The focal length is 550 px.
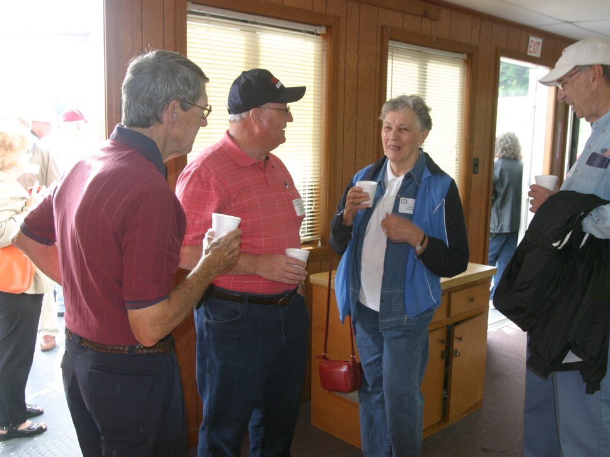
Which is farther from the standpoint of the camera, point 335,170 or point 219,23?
point 335,170

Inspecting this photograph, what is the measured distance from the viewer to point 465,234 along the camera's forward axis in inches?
85.8

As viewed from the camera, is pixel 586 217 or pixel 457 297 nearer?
pixel 586 217

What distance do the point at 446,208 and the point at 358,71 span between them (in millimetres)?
1501

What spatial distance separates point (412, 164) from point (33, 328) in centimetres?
223

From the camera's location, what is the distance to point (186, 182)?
6.14 feet

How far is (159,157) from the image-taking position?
1.36 meters

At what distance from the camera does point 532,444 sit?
7.75 ft

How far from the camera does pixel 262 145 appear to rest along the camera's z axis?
6.41 ft

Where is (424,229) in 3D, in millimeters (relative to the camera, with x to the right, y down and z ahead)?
(468, 5, 2145)

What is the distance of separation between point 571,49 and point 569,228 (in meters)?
0.68

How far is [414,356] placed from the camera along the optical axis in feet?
7.00

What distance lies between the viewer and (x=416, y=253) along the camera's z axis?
2072mm

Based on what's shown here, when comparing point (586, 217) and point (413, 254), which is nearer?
point (586, 217)

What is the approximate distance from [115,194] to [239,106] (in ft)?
2.70

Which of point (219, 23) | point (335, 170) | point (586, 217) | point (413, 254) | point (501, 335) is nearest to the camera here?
point (586, 217)

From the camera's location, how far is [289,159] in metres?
3.14

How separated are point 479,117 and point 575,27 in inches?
51.9

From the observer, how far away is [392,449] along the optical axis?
87.7 inches

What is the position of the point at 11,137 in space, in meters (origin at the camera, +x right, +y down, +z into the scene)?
(-1.62, -0.50, 3.08)

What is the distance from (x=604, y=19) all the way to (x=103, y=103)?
13.2 feet

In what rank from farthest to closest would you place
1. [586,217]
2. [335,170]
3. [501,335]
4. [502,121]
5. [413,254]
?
[502,121] → [501,335] → [335,170] → [413,254] → [586,217]

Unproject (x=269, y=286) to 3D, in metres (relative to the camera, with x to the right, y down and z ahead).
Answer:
(-0.12, 0.20, 1.91)
